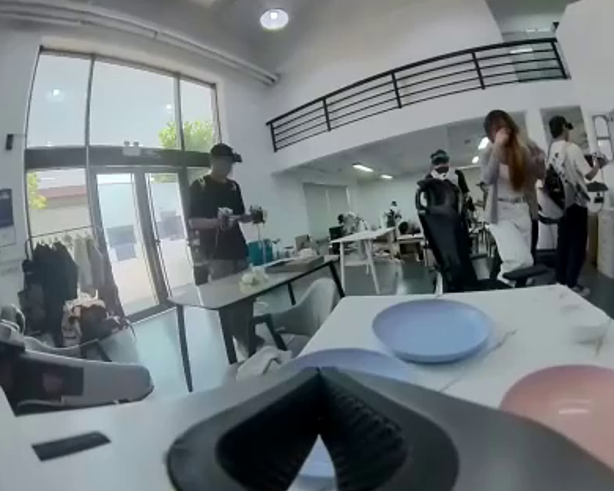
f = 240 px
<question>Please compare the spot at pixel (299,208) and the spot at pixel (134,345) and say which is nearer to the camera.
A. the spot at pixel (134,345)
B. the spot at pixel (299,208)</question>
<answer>A</answer>
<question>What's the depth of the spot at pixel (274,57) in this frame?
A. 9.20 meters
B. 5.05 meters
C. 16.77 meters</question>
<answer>B</answer>
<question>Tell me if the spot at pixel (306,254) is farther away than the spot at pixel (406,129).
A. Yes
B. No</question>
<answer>B</answer>
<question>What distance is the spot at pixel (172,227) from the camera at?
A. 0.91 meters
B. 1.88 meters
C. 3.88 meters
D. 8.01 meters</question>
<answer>C</answer>
